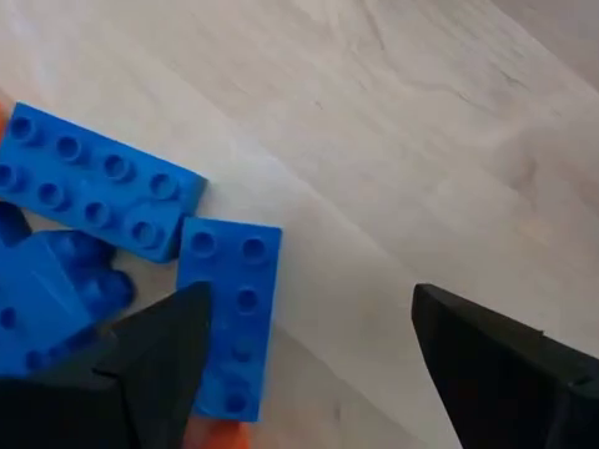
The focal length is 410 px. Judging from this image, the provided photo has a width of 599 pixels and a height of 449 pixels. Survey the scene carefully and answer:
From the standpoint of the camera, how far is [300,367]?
15.1 centimetres

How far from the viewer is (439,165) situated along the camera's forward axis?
0.500 ft

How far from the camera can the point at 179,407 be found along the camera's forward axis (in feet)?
0.258

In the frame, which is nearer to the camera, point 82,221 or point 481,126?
point 82,221

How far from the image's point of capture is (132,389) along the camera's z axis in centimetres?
5.9

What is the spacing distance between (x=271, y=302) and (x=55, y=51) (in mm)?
124

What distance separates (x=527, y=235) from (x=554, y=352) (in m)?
0.097

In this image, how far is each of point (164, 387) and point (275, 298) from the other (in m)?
0.082

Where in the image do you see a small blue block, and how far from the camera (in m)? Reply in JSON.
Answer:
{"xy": [235, 311], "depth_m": 0.128}

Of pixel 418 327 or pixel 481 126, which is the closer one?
pixel 418 327

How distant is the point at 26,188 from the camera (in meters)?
0.129

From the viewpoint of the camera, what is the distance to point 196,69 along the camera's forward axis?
0.149m

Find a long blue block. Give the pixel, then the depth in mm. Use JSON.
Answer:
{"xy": [99, 193], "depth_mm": 130}

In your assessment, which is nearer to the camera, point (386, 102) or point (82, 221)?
point (82, 221)

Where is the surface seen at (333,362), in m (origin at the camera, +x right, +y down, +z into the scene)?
(0.013, 0.051, 0.151)

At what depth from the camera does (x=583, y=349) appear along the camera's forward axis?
15.4 centimetres

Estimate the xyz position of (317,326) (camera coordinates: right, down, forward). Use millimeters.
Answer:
(7, 38, 151)

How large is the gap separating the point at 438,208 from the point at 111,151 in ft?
0.382

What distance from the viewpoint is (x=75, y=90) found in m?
0.148
